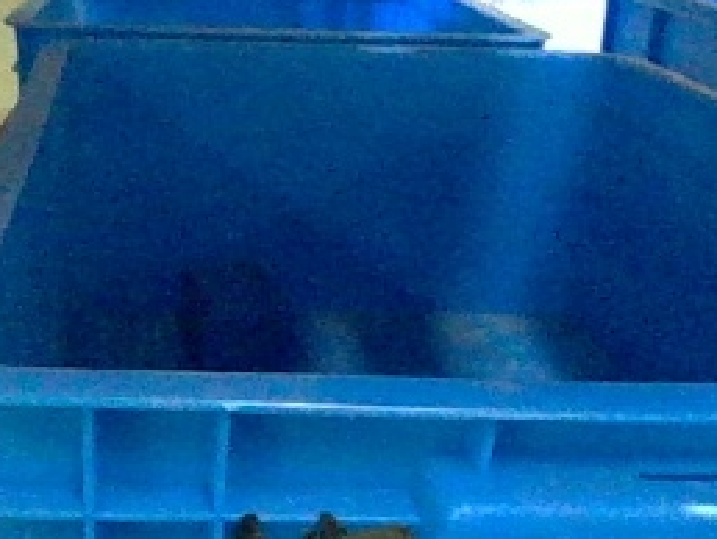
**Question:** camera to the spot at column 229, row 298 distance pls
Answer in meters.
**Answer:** 0.568 meters.

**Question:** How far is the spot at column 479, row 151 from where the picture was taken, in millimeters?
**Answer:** 652 millimeters.

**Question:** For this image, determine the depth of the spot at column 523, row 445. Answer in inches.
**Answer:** 9.1 inches.

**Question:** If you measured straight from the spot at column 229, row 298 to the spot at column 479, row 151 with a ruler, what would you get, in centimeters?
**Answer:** 17.6 centimeters.

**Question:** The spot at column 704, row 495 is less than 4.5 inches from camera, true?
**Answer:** No.

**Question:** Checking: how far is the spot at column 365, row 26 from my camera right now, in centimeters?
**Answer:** 106.7 centimeters.

